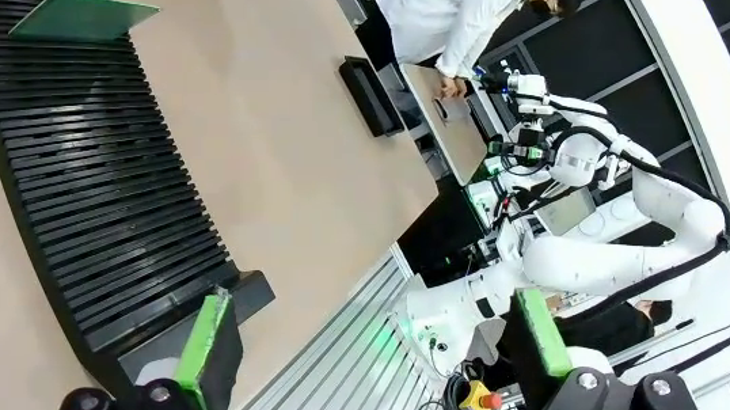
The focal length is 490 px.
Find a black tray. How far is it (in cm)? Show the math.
Location: (360, 78)
Opposite edges: (350, 58), (391, 134)
Span in pixels = √((391 - 350)² + (134 - 58)²) = 86 px
Actual span ≈ 18.6 cm
Distance = focal length · actual span / span in pixels = 490 · 18.6 / 86 = 106.0 cm
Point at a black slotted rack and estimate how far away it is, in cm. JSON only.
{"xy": [128, 254], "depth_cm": 32.6}
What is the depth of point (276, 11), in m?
0.845
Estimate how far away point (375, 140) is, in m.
0.991
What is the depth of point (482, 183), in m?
2.220
